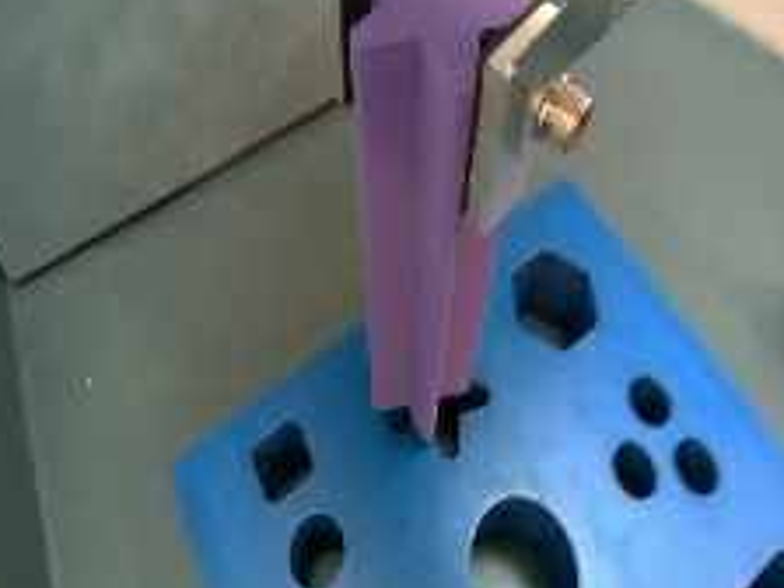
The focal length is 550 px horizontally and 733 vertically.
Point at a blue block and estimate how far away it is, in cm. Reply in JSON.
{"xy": [673, 537], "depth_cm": 21.4}
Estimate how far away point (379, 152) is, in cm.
14.0
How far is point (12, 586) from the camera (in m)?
0.24
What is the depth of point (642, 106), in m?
0.39
